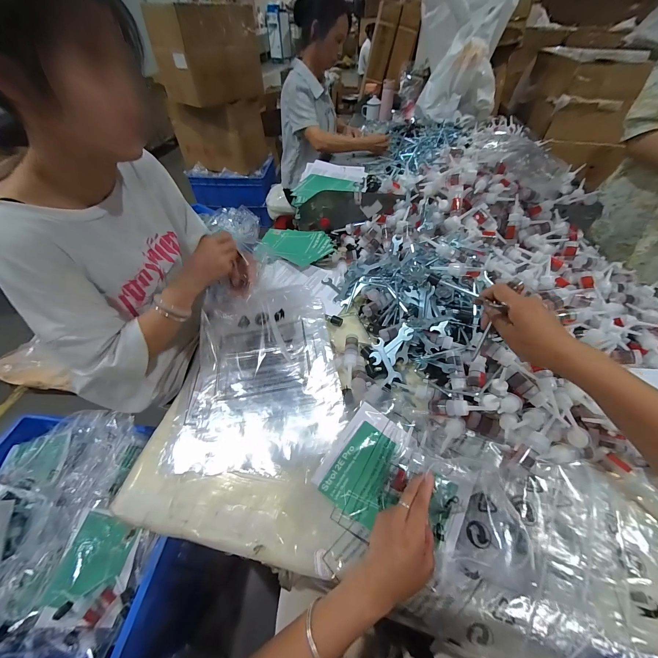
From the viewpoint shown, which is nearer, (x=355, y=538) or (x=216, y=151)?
(x=355, y=538)

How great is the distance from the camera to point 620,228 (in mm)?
780

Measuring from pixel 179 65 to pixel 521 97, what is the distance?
189.0cm

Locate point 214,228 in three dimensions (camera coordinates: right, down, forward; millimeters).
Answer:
(-643, -563, 1572)

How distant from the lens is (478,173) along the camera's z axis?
2.386 feet

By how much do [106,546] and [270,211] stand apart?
1575 mm

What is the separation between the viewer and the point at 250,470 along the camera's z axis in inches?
17.72

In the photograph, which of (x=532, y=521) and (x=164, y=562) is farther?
(x=164, y=562)

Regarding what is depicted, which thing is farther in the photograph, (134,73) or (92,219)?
(92,219)

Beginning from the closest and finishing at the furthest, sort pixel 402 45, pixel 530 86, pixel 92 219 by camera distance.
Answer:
pixel 92 219 < pixel 530 86 < pixel 402 45

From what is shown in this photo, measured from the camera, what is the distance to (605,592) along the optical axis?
13.71 inches

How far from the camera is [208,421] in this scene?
1.631 feet

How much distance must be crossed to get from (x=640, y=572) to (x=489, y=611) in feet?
0.66

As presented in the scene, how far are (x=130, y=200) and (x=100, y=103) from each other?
0.613 ft

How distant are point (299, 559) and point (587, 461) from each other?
458mm

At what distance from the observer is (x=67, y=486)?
72.3 centimetres

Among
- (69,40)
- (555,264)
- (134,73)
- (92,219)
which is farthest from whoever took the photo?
(555,264)

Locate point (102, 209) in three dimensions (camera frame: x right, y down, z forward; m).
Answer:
(-0.382, -0.201, 0.474)

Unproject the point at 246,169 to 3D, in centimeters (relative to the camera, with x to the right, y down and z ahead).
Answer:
(-63.6, -122.6, 216.3)

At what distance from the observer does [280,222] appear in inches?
67.86

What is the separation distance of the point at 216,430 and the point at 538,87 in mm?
1977

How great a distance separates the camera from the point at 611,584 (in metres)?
0.35

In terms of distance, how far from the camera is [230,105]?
1909 mm
